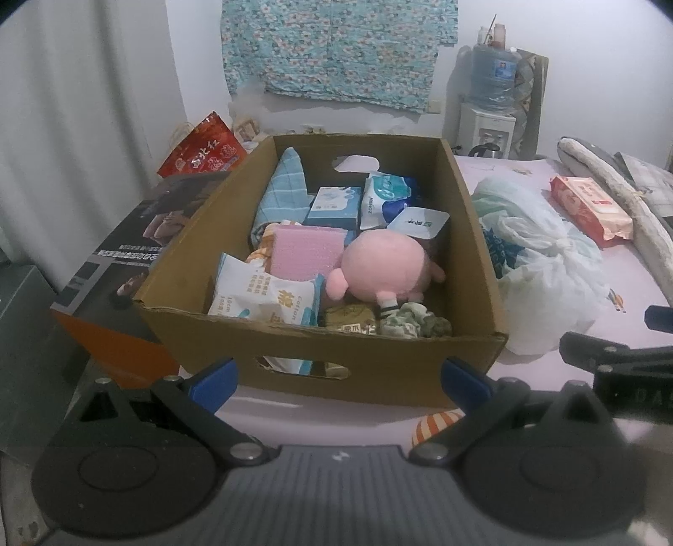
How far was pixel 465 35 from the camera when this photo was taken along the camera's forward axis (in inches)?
49.77

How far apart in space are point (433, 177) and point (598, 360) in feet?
1.362

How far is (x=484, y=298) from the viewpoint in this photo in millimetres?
225

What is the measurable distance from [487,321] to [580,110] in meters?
2.237

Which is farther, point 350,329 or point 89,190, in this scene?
point 89,190

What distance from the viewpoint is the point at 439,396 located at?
0.838 ft

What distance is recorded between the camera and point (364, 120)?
1.734 metres

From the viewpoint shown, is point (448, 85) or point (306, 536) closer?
point (306, 536)

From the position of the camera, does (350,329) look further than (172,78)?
No

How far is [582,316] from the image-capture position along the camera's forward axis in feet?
0.905

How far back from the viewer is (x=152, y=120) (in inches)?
45.32

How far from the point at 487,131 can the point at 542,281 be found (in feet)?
5.307

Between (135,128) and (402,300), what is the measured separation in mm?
1552

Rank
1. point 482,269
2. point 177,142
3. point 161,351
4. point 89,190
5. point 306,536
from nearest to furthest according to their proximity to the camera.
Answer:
point 306,536, point 482,269, point 161,351, point 89,190, point 177,142

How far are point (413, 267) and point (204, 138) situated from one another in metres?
1.371

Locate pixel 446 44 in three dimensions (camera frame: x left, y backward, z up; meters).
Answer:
(-0.598, -1.336, 1.389)

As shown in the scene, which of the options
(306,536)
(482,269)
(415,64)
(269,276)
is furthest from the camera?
(415,64)

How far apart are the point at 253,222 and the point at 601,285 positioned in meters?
0.478

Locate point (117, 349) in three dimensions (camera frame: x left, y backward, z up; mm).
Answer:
(395, -443, -111)

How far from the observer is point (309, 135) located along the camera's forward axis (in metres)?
0.474

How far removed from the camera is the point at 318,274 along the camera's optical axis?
1.103ft

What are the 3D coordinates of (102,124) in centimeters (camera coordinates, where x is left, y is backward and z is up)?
(104.3, -93.7, 70.6)

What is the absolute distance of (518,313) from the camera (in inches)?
10.76
